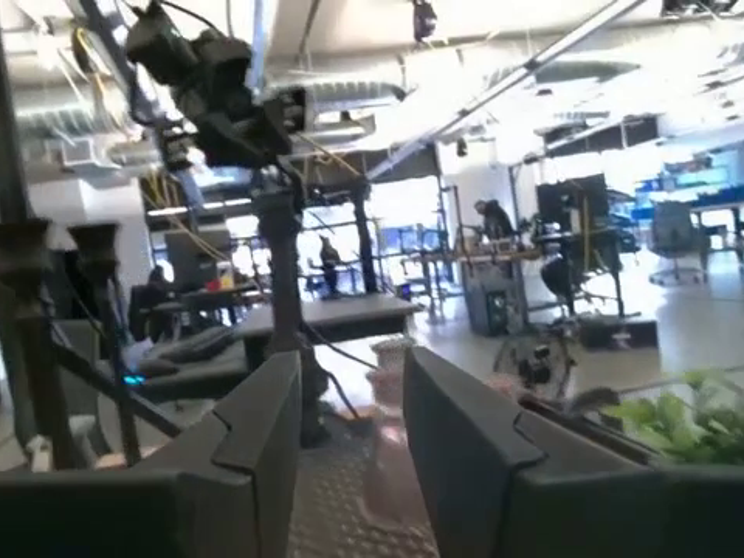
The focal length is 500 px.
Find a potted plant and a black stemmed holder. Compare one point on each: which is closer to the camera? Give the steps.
Potted plant: pixel (738, 425), depth ≈ 38.2 cm
Black stemmed holder: pixel (14, 239), depth ≈ 68.7 cm
Depths: 38.2 < 68.7
Closer to the camera: potted plant
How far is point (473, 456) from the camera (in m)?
0.071
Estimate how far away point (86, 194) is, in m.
5.331
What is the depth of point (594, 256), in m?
4.326
